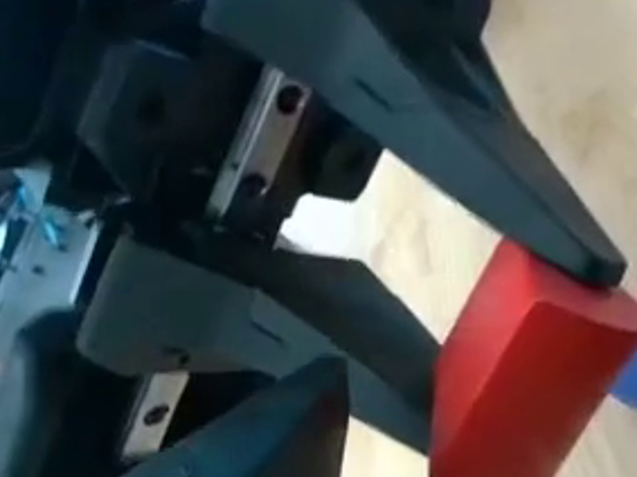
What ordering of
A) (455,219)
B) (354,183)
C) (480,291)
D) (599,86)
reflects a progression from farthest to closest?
(455,219) → (599,86) → (354,183) → (480,291)

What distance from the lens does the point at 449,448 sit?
93 millimetres

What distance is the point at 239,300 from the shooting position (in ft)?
0.46

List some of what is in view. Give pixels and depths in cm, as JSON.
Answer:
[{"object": "red block", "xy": [530, 370], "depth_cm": 8.9}]

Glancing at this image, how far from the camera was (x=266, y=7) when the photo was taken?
12.5 cm

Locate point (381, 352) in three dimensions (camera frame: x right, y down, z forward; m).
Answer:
(0.011, 0.020, 0.129)

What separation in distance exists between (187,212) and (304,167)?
0.03 m

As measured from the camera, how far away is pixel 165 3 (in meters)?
0.15

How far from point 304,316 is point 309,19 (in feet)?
0.17

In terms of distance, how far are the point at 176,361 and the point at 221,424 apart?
0.07 metres

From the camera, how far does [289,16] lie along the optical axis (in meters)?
0.12

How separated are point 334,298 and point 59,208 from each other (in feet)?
0.20

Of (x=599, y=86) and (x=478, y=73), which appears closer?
(x=478, y=73)

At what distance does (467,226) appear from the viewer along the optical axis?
1.239 feet

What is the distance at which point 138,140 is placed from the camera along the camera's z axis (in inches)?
6.08

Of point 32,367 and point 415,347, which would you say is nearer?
point 415,347

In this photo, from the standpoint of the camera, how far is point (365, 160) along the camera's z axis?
0.18m

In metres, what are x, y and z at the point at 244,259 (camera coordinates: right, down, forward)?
(-0.014, 0.004, 0.154)
